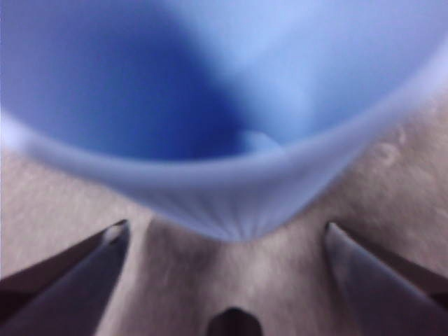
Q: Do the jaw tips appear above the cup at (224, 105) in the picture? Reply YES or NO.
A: NO
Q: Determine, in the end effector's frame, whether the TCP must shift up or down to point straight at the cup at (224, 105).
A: up
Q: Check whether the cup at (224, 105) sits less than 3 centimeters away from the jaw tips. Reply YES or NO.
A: NO
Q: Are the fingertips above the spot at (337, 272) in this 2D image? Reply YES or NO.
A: YES
